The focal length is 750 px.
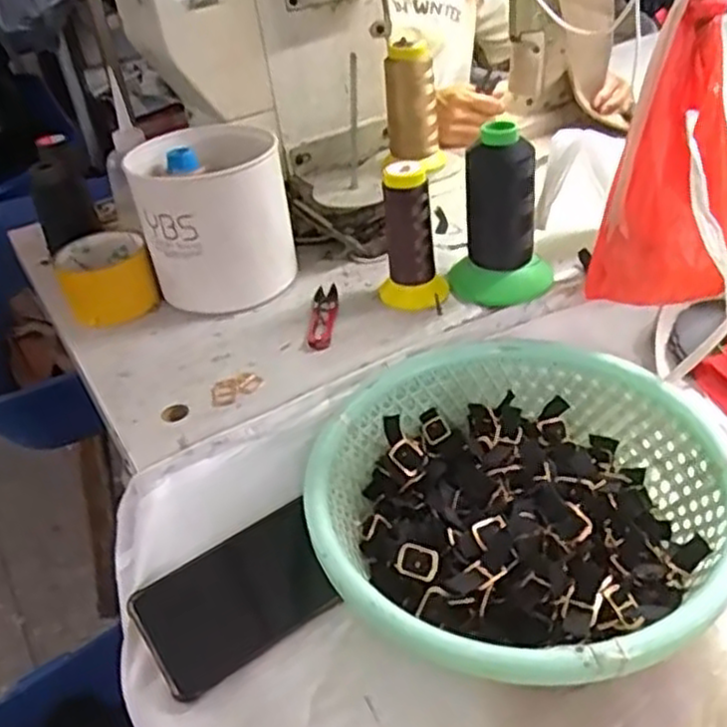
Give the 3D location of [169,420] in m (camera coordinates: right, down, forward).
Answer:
(-0.142, 0.042, 0.558)

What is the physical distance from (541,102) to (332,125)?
12.39 inches

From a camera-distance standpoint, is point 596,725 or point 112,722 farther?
point 112,722

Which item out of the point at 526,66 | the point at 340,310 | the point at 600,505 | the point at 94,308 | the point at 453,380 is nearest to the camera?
the point at 600,505

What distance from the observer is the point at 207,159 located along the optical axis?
2.381 ft

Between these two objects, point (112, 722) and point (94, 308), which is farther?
point (112, 722)

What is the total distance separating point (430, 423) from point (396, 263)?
14.1 centimetres

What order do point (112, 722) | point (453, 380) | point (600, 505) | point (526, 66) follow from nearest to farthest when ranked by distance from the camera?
point (600, 505), point (453, 380), point (526, 66), point (112, 722)

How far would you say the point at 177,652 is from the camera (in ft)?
1.623

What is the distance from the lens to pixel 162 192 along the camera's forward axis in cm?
62.5

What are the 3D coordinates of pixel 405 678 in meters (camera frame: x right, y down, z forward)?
(0.027, 0.197, 0.474)

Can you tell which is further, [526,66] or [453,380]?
[526,66]

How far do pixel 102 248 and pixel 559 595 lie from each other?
21.63 inches

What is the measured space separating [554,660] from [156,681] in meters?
0.264

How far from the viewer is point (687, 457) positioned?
0.501m

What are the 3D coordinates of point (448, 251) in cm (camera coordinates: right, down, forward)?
(8.0, -10.5, 70.6)

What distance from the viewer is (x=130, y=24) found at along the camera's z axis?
2.392 ft

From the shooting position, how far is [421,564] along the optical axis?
454mm

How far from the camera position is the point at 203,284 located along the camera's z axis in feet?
2.231

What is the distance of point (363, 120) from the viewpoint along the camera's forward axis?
768mm

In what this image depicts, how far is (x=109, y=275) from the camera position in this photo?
0.697 meters

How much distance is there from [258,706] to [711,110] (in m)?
0.491

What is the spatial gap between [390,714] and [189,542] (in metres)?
0.186
